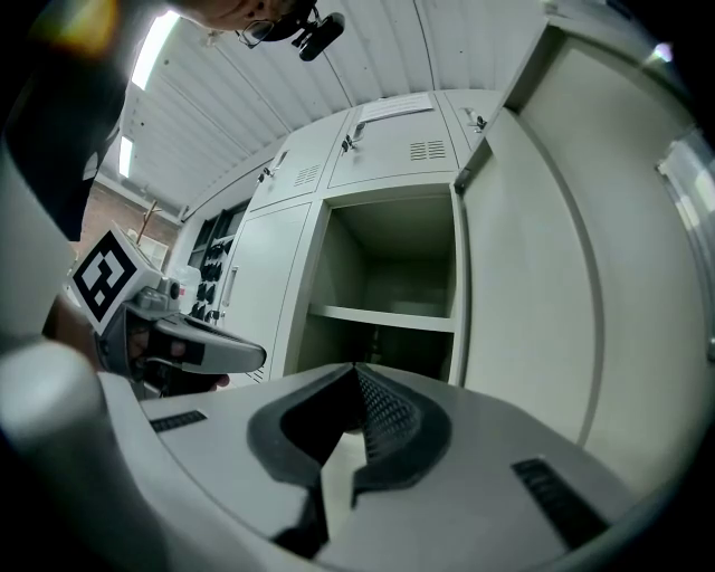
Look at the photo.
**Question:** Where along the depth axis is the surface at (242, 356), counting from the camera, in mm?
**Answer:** 121 millimetres

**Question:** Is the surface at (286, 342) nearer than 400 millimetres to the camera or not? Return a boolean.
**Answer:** True

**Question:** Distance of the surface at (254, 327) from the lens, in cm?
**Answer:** 30.1 centimetres

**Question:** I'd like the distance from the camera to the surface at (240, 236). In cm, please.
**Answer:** 42.5 centimetres

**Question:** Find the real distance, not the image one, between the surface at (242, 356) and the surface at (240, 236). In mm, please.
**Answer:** 439 millimetres

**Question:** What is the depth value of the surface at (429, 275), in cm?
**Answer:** 60.6 centimetres

